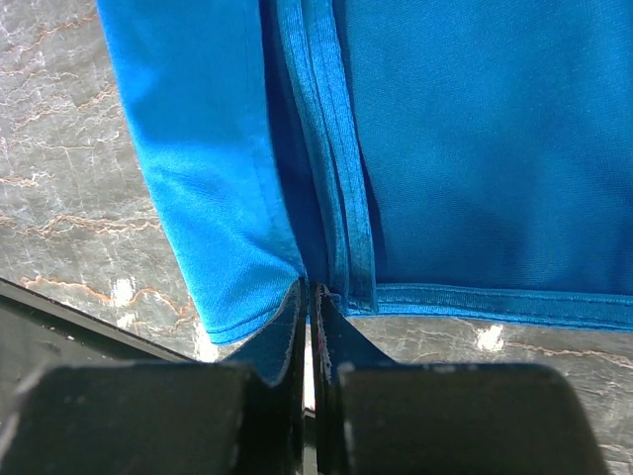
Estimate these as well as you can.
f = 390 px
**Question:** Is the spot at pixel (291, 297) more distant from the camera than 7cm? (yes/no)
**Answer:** Yes

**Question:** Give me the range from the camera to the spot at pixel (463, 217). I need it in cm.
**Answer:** Somewhere near 12.2cm.

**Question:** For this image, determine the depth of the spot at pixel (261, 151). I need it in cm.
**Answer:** About 13.4cm from the camera.

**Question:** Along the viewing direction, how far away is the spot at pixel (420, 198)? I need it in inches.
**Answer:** The depth is 5.0in.

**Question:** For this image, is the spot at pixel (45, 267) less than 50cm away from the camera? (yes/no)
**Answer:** Yes

